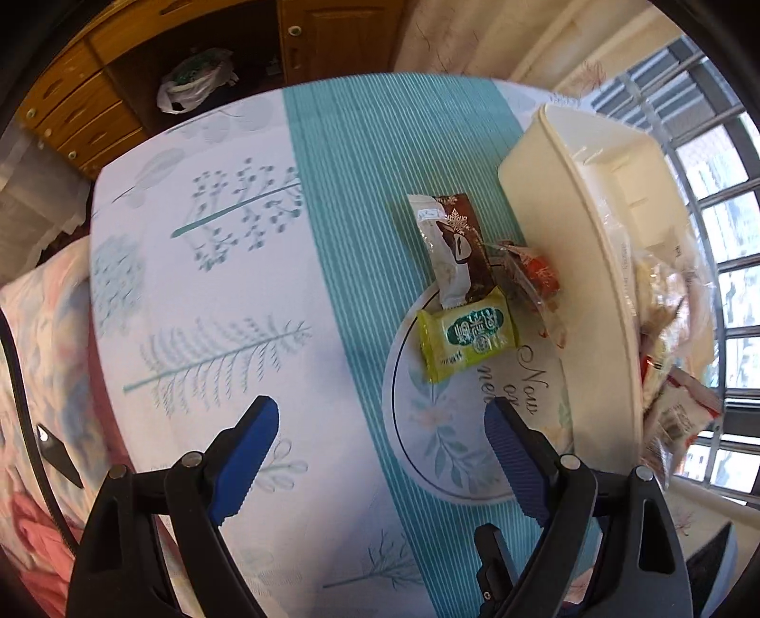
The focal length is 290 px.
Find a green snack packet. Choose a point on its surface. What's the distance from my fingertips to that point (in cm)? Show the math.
Where the fingertips would meet: pixel (377, 399), depth ≈ 13.1 cm
Green snack packet: pixel (457, 337), depth ≈ 18.7 cm
Ahead = object depth - fingertip depth = 18.7 - 13.1 = 5.6 cm
Right of the fingertips ≈ 5.2 cm
Down from the fingertips ≈ -2.5 cm
Straight-line distance = √(ahead² + right² + down²) = √(5.6² + 5.2² + (-2.5)²) = 8.0 cm
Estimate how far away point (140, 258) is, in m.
0.172
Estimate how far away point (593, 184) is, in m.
0.244
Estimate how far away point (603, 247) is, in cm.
13.7
